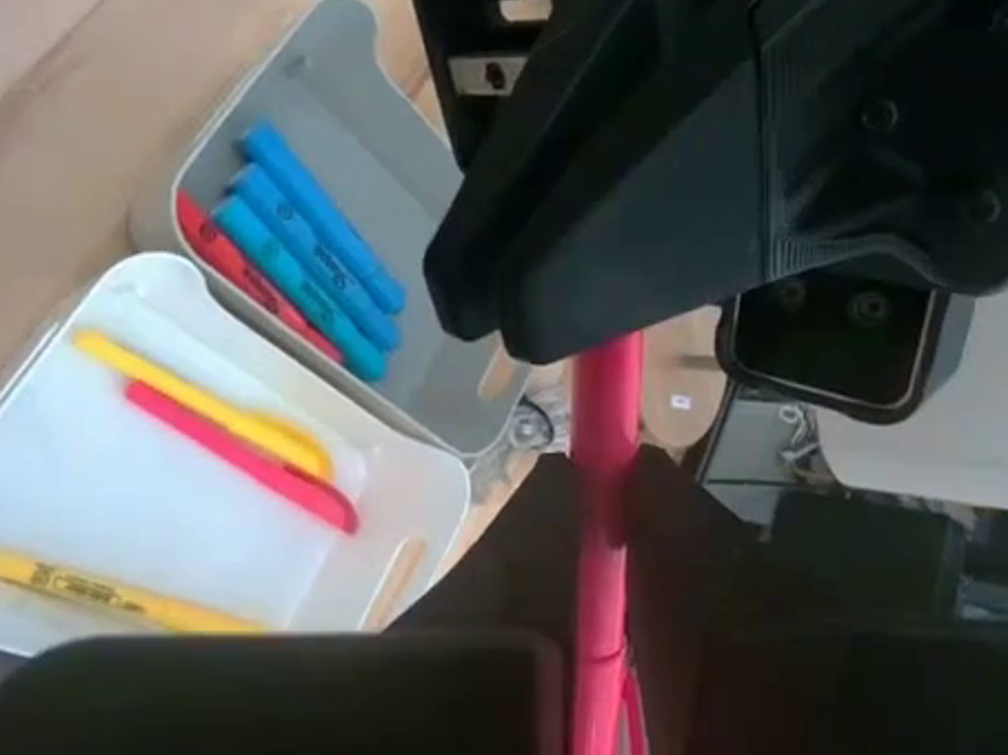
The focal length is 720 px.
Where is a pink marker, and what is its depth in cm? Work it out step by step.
Location: (287, 480)
Endpoints: (128, 384), (358, 522)
Size in pixels = sqrt((358 - 128)^2 + (522 - 384)^2) = 268 px
Real size: about 13.6 cm
Depth = focal length * real size / size in pixels = 720 * 13.6 / 268 = 36.5 cm
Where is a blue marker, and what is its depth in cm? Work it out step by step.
Location: (267, 152)
Endpoints: (249, 129), (402, 304)
Size in pixels = sqrt((402 - 249)^2 + (304 - 129)^2) = 232 px
Real size: about 11.8 cm
Depth = focal length * real size / size in pixels = 720 * 11.8 / 232 = 36.6 cm
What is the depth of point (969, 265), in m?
0.11
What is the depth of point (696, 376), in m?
0.59
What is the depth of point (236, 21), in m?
0.35
